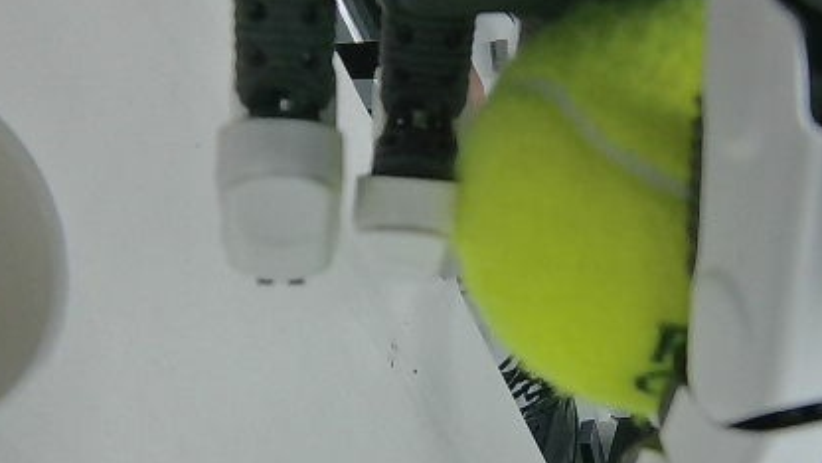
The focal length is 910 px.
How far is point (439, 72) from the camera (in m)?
0.145
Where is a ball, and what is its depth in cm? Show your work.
Position in the image: (587, 216)
Edges: (565, 393), (588, 4)
Span in pixels = sqrt((588 - 565)^2 + (393 - 4)^2) = 390 px
Actual span: about 5.0 cm
Depth = focal length * actual span / span in pixels = 910 * 5.0 / 390 = 11.7 cm
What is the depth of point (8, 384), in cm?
21.3
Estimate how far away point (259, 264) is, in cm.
13.9
